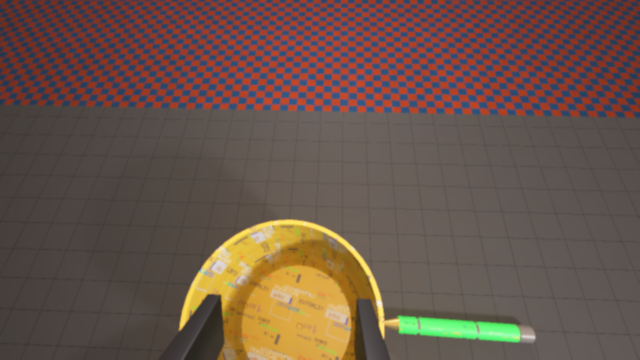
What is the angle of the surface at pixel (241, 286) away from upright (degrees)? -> 8°
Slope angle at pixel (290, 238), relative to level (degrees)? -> 87°
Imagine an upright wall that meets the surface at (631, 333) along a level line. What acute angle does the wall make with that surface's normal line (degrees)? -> 0°
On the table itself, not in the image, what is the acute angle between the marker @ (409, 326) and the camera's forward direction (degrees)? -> 85°
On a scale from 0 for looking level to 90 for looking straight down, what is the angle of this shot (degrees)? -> 63°
